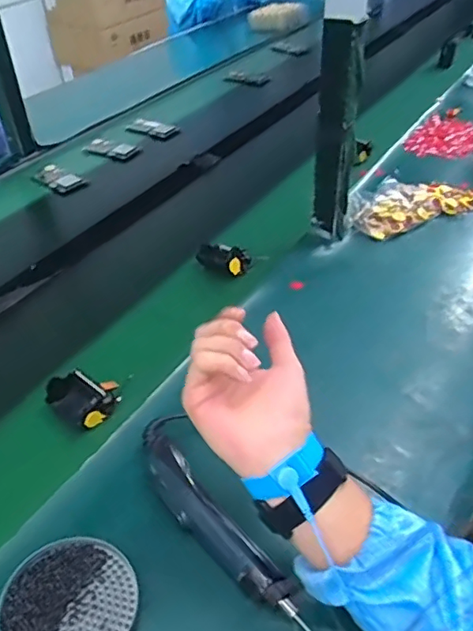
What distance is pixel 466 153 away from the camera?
1141 mm

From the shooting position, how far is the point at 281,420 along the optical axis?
41.6 cm

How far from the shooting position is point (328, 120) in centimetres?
77.6

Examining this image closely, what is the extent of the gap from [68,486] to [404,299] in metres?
0.50

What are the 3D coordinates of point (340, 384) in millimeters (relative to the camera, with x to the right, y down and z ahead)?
(128, 87, 678)

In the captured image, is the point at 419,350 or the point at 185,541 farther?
the point at 419,350

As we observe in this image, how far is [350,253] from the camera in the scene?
0.87 m

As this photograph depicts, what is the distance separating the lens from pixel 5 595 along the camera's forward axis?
1.474 feet

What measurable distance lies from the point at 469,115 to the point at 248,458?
50.56 inches

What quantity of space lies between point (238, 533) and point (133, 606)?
0.11 m

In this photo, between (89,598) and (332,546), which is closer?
(332,546)

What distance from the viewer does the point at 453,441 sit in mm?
595

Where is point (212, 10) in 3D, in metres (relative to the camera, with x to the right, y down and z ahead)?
(-0.091, -1.145, 2.170)

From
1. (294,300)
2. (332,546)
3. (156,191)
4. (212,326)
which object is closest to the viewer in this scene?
(332,546)

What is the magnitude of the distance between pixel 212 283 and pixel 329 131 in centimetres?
26.5

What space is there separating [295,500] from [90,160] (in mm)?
1003

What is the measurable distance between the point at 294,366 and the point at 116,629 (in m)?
0.26

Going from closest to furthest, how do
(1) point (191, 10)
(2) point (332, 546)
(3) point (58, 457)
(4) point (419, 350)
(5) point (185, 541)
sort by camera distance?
(2) point (332, 546) < (5) point (185, 541) < (3) point (58, 457) < (4) point (419, 350) < (1) point (191, 10)

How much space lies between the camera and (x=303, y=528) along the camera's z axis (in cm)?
39.4

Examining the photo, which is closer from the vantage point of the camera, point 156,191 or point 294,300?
point 294,300

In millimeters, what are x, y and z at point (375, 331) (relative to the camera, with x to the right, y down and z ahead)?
(186, 23, 746)

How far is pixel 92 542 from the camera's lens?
0.49m

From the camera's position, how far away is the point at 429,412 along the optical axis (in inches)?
24.63
